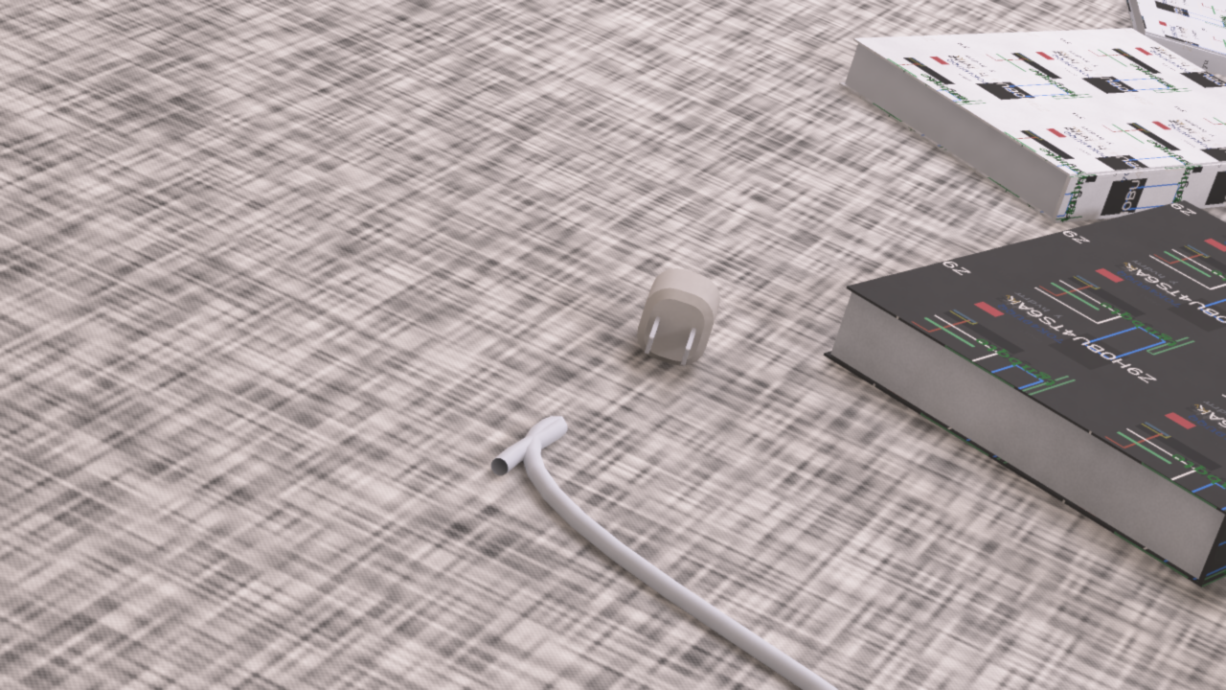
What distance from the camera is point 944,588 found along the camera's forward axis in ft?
3.140

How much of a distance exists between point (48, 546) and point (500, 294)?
264 millimetres

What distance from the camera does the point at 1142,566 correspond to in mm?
1009

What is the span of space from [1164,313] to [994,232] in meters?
0.123

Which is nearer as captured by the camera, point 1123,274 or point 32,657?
point 32,657

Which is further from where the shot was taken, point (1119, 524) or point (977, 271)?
point (977, 271)

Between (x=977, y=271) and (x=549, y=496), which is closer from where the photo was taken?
(x=549, y=496)

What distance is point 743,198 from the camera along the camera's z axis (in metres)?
1.204

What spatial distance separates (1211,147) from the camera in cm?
134.9

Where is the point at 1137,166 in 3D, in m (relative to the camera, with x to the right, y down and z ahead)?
(0.221, -0.075, 1.298)

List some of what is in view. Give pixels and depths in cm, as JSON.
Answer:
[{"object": "plug", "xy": [678, 316], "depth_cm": 103.9}]

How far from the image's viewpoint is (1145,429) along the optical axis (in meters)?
1.038

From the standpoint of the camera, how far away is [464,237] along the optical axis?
1.097 meters

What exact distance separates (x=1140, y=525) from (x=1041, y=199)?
287mm

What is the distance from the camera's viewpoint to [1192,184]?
132.8 cm

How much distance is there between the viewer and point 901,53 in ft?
4.421

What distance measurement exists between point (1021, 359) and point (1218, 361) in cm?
9.1

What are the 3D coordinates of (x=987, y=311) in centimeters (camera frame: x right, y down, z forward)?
(13.3, -1.2, 109.3)
